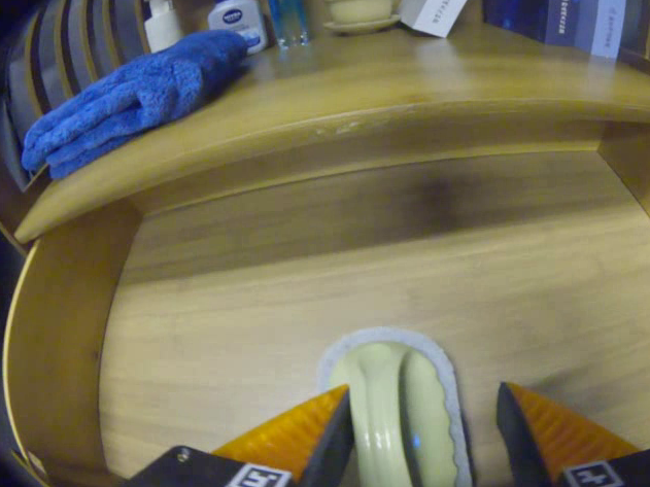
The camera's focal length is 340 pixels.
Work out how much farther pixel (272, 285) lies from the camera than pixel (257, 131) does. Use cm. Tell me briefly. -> 8.5 cm.
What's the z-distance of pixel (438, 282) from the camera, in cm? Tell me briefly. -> Somewhere near 19.9 cm.
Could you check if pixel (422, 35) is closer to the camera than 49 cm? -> yep
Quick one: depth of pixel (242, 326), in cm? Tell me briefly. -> It's 21.5 cm away.
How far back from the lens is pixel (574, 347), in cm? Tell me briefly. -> Close to 14.2 cm.
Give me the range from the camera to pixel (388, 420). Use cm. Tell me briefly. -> Depth: 11.1 cm.
